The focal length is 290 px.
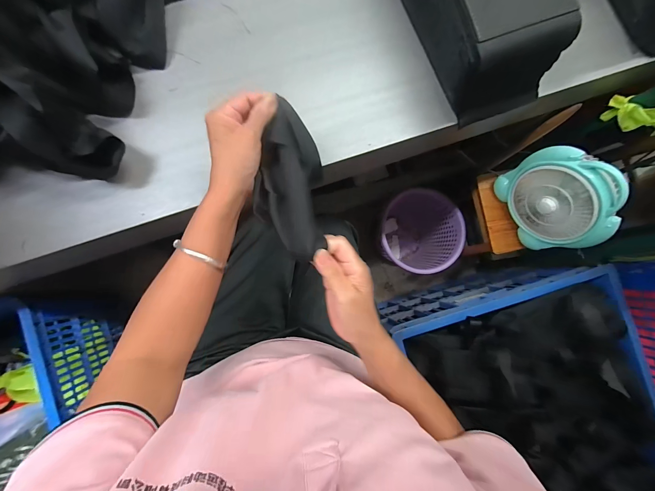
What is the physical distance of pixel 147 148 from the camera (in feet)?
1.425

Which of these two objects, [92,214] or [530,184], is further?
[530,184]

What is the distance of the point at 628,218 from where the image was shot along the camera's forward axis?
1.119 meters

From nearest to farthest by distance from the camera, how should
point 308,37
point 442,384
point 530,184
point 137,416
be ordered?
point 137,416 → point 308,37 → point 442,384 → point 530,184

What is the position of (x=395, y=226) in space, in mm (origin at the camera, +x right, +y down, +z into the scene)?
(273, -75, 1174)

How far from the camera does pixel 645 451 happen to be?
0.685m

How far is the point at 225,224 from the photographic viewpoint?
0.330m

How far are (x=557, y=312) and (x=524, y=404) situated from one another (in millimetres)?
224

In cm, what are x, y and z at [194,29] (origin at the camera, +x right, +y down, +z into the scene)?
(-20.7, -33.8, 45.8)

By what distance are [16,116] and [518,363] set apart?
98.2 cm

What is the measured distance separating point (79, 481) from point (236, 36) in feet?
1.847

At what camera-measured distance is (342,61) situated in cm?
49.1

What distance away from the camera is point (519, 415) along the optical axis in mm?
580

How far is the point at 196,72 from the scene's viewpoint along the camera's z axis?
0.456 meters

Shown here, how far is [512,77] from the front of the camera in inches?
17.71

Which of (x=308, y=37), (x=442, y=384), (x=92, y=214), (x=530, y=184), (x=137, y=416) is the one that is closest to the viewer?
(x=137, y=416)

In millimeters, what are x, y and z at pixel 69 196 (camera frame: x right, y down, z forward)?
(-368, -70, 419)

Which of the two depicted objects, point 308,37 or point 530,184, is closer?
point 308,37

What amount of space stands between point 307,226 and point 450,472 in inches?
9.80

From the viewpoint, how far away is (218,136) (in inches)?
12.47

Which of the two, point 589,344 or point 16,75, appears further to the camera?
point 589,344

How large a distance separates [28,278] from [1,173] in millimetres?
199

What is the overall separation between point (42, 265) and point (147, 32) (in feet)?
1.373
